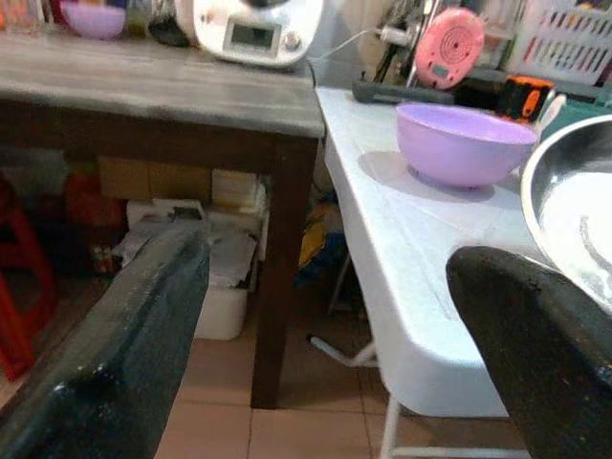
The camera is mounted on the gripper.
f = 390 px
Checking: how far is the surface at (123, 48) from my camera right now in cm? Tell me briefly. -> The depth is 82.8 centimetres.
Checking: how far is the surface at (105, 272) from my camera right now in cm? Tell me briefly. -> The depth is 115.3 centimetres.
Checking: how far is the surface at (579, 35) from my camera right now in cm? Tell me briefly. -> The depth is 81.2 centimetres.
Checking: how far is the surface at (157, 269) from my camera right now in cm? Tell me briefly. -> The depth is 7.5 centimetres.
